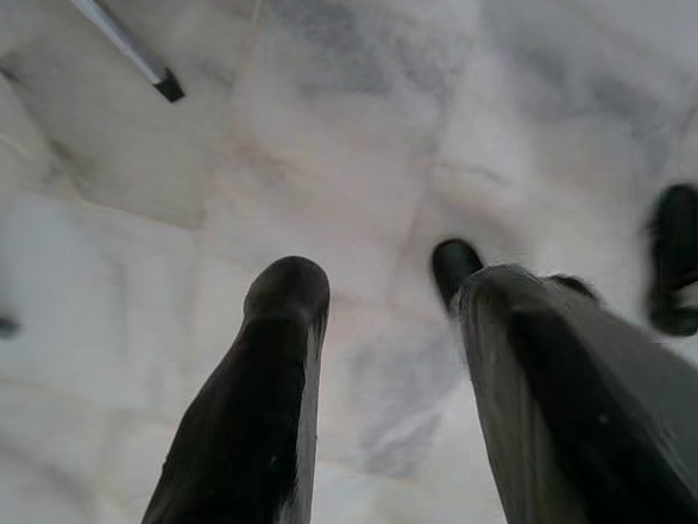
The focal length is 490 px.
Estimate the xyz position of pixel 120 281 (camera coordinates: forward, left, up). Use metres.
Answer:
(0.662, 0.310, -0.027)

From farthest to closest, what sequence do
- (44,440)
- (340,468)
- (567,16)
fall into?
(44,440), (340,468), (567,16)

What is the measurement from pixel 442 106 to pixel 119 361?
0.562m

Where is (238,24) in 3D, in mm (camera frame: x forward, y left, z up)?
(602, 136, 294)

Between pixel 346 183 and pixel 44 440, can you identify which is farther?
pixel 44 440

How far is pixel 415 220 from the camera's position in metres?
0.620

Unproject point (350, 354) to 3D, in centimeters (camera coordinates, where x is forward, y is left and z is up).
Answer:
(64.7, -0.3, -12.4)

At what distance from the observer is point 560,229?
0.615 metres

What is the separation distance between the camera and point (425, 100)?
0.601 meters

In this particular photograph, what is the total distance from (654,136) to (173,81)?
1.978 feet

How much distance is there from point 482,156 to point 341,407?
381 millimetres

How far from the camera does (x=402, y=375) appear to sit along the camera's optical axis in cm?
64.5

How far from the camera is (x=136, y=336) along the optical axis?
67.5cm

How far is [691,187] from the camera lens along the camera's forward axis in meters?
0.597

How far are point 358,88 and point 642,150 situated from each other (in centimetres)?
36.5

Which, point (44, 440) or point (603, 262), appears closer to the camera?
point (603, 262)

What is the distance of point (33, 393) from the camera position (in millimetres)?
751

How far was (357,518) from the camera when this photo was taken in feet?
2.257

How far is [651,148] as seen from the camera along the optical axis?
59.4 centimetres

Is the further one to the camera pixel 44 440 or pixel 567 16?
pixel 44 440

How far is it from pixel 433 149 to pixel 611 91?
0.229m

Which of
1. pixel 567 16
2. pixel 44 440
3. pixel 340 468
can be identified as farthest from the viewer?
pixel 44 440

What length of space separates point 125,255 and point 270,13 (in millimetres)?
365
